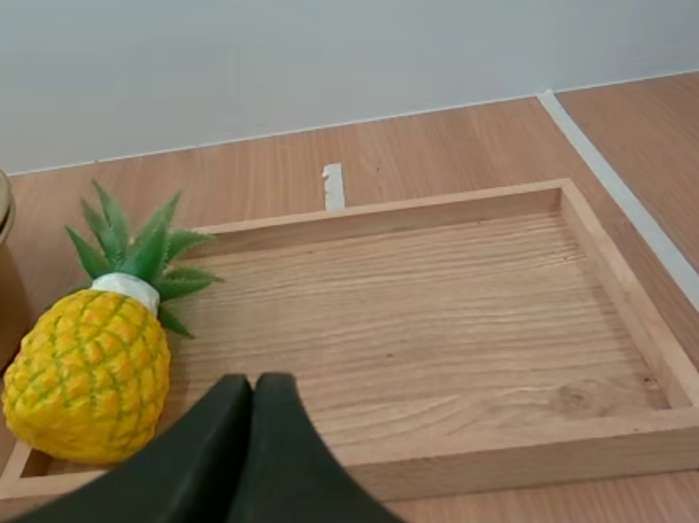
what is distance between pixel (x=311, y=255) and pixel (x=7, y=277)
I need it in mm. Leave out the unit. 153
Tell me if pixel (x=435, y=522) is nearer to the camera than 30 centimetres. Yes
